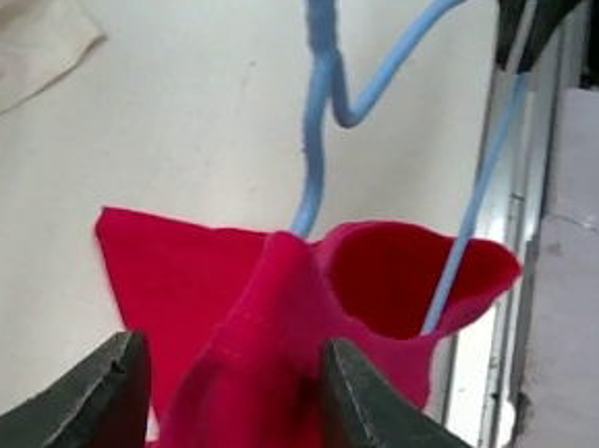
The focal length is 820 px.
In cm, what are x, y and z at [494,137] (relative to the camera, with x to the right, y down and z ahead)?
(12.2, -5.3, 52.0)

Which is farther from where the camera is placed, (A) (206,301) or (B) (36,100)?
(B) (36,100)

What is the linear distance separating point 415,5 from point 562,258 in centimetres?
19.7

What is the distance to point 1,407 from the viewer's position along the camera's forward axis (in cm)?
46.2

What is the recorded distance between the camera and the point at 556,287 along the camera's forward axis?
488mm

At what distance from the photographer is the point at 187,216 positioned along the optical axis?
0.506 metres

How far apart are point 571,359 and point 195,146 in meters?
0.262

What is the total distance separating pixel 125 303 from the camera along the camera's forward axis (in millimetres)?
484

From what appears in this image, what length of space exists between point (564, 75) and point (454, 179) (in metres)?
0.104

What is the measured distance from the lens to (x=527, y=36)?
0.938ft

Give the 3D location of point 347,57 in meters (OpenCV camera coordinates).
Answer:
(0.031, -0.110, 0.546)

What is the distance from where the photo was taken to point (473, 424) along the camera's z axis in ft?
1.514

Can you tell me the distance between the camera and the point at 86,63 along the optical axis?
1.789 ft

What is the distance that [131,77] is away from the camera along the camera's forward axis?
54.1cm

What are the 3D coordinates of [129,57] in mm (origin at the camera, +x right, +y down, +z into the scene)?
(-114, -111, 547)

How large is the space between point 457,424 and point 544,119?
0.669ft

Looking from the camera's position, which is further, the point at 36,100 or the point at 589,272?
the point at 36,100

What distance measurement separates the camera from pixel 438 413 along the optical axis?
463 mm

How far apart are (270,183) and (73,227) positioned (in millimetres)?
126

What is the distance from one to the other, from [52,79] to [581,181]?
1.138 feet
